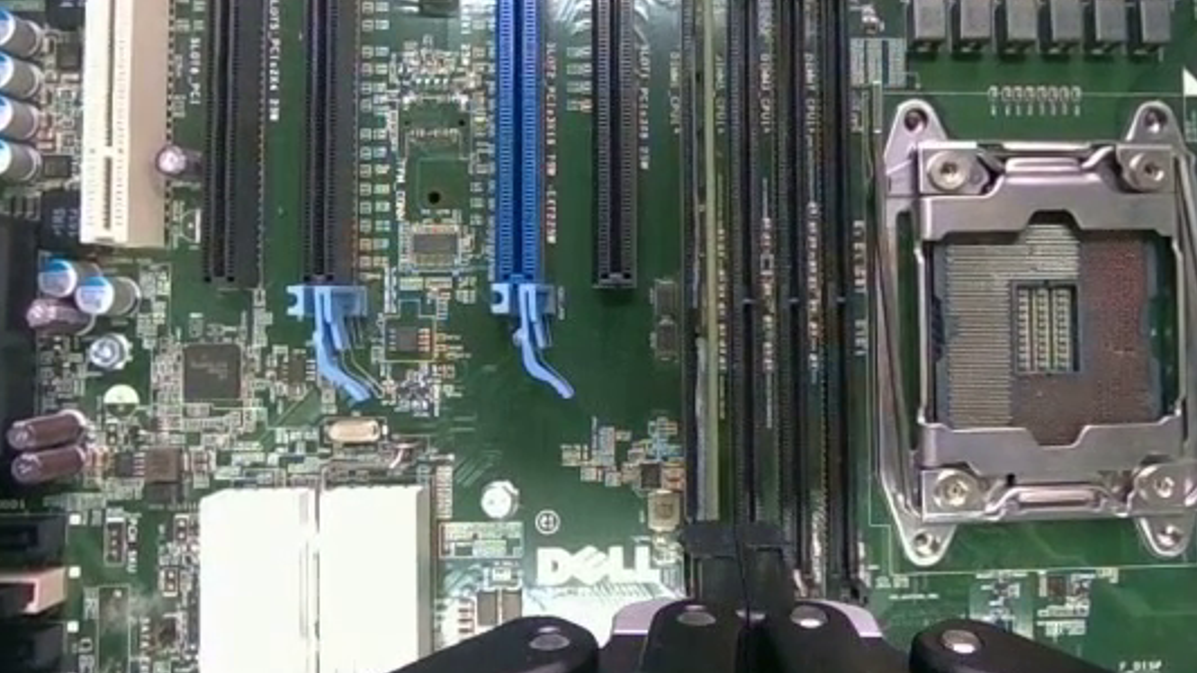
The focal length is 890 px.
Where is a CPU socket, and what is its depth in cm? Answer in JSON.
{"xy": [1054, 383], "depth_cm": 19.7}
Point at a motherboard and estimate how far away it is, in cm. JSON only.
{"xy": [550, 149], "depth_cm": 19.6}
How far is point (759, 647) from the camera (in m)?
0.111
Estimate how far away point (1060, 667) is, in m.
0.096
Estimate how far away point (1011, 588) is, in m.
0.197
